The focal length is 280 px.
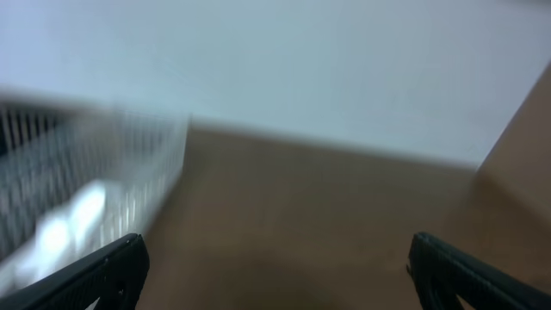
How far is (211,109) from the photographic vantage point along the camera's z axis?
0.606 meters

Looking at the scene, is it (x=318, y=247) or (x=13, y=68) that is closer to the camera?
(x=318, y=247)

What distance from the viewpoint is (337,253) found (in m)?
0.356

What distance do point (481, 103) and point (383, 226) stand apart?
0.414 meters

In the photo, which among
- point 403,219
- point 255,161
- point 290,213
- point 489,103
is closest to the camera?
point 290,213

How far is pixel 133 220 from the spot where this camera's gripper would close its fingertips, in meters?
0.256

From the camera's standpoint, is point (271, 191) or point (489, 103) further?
point (489, 103)

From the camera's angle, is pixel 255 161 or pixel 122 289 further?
pixel 255 161

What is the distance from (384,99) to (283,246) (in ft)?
1.351

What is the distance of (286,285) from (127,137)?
0.326 meters

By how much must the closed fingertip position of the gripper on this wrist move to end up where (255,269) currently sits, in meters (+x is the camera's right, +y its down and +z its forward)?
(-0.020, 0.096, 0.219)

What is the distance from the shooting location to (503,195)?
0.581 metres

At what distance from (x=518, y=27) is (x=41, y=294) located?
764 millimetres

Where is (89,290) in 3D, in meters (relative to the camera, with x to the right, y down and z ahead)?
(-0.045, 0.034, 0.068)

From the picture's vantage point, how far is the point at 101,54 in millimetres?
543

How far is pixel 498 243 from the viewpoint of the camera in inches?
17.08

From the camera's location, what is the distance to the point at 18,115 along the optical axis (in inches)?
14.00

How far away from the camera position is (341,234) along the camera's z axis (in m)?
0.388

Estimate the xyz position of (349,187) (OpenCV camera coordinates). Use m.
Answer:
(0.138, 0.060, 0.502)

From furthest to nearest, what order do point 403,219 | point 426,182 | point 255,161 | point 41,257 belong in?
point 426,182 → point 255,161 → point 403,219 → point 41,257

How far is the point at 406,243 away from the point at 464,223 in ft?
0.486

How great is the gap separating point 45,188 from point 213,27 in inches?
15.05

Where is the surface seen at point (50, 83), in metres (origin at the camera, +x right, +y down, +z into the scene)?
(-0.459, -0.144, 0.570)

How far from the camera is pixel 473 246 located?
1.368ft

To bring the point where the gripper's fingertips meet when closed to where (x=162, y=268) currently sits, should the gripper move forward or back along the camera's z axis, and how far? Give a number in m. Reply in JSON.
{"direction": "forward", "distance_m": 0.200}

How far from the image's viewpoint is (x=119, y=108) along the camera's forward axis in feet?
1.327

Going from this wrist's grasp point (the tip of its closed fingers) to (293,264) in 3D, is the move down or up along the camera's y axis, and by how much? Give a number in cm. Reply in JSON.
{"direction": "down", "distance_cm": 9.6}
